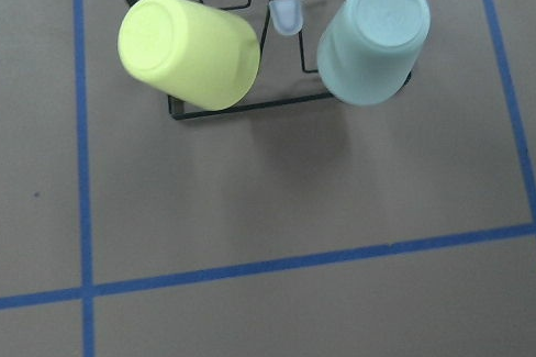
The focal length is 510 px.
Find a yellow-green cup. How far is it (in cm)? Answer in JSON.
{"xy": [192, 51], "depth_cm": 32.8}
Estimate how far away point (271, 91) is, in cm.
48.7
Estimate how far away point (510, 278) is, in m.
0.447
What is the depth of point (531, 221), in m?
0.456
